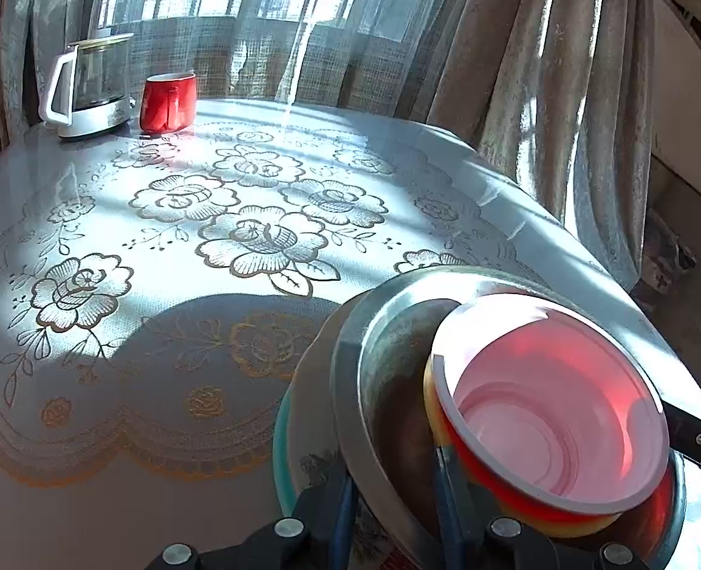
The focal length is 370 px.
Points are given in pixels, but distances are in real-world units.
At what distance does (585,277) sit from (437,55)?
0.836 m

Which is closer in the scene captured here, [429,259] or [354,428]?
[354,428]

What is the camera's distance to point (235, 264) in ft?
0.919

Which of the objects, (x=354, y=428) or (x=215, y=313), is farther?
(x=215, y=313)

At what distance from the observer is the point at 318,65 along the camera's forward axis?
942 mm

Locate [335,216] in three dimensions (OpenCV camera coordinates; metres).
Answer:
(-0.016, -0.069, 0.370)

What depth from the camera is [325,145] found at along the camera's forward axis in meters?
0.542

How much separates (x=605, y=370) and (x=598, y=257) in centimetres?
126.3

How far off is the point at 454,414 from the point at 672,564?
0.250 metres

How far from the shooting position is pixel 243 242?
0.998ft

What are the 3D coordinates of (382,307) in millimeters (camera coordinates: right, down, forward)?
(14, 10, 160)

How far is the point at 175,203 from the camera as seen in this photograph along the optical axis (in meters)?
0.337

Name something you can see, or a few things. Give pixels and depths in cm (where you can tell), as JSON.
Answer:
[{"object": "yellow bowl", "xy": [568, 526], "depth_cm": 8.9}, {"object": "translucent pink-white plastic bowl", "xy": [550, 412], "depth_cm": 16.1}, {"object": "steel bowl", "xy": [391, 371], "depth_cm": 14.8}, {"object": "red bowl", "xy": [483, 480]}, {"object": "teal plate", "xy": [282, 455]}, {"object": "red mug", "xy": [167, 99], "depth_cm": 45.4}]

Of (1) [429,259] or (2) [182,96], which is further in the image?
(2) [182,96]

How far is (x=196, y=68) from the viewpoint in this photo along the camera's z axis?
2.853 ft

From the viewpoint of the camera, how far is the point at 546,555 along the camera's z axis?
2.05 inches

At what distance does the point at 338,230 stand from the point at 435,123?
811mm

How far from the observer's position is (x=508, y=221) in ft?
1.595
